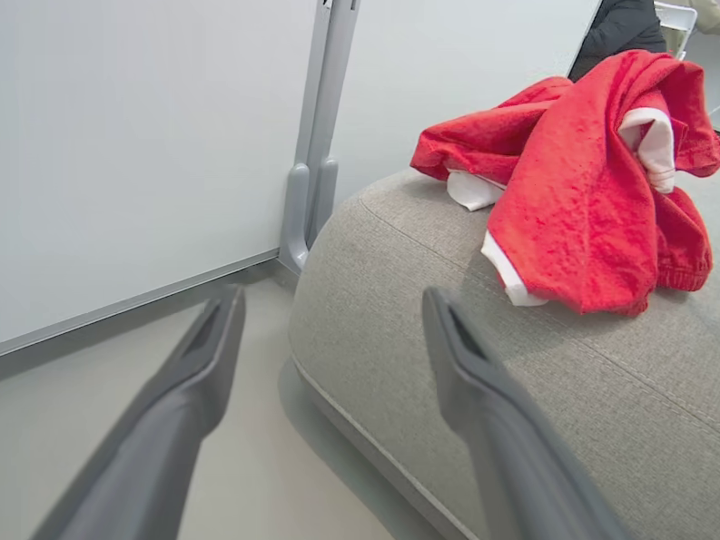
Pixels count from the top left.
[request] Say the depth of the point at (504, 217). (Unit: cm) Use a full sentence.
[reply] The point at (504, 217) is at a depth of 32.9 cm.
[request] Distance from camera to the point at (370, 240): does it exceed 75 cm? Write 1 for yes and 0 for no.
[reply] 0
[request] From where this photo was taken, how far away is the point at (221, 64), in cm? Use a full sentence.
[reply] The distance from the camera to the point at (221, 64) is 52.9 cm.
